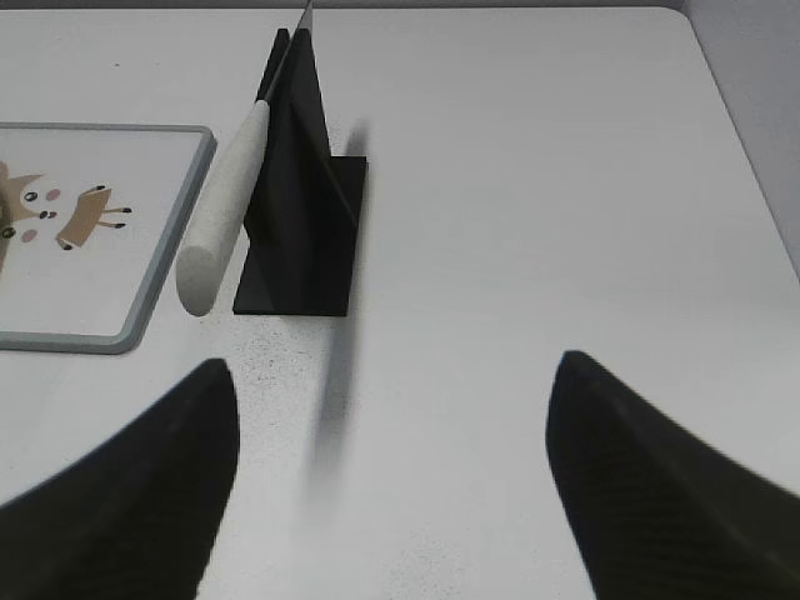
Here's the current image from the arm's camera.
Where in the image do you see the white handle, and how far from the camera (in cm)? column 226, row 206, 28 centimeters
Along the gripper's pointing direction, would the black knife stand at column 301, row 213 lie beyond a 60 centimeters advance? True or false? False.
